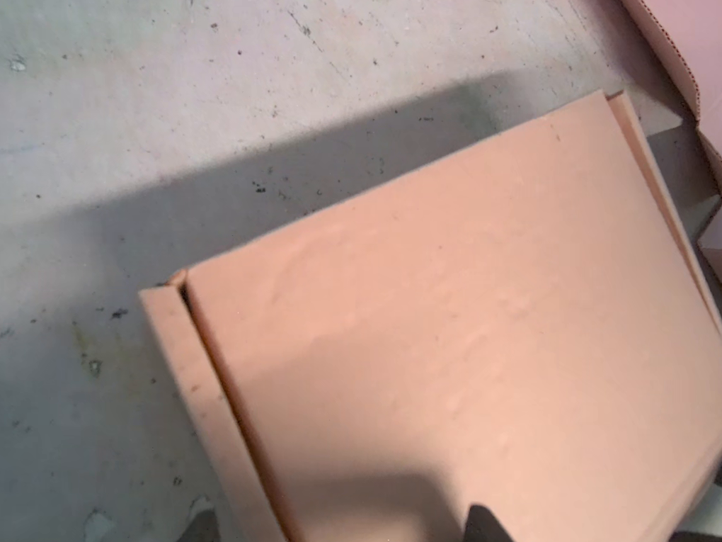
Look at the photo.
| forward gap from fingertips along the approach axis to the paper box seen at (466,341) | 0.03 m |
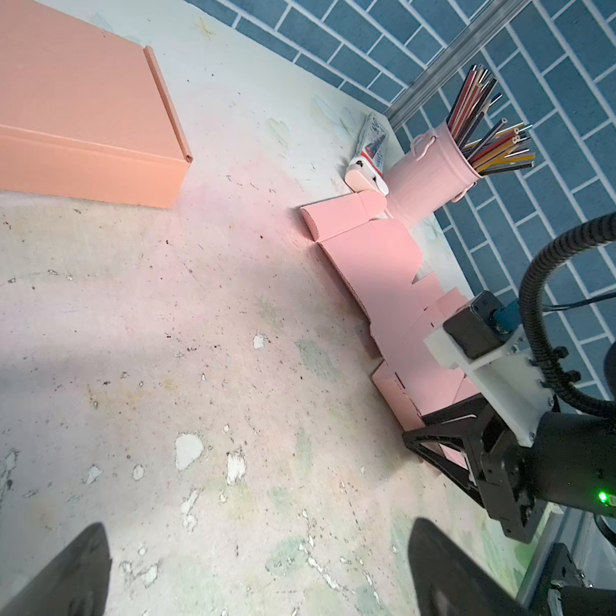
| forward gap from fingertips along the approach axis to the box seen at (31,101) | 0.17 m |
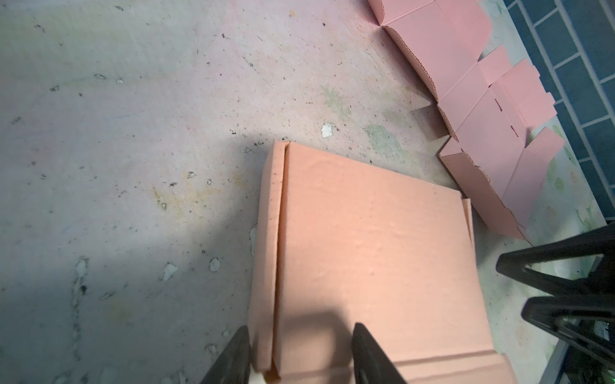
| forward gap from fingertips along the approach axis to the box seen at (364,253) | 0.03 m |
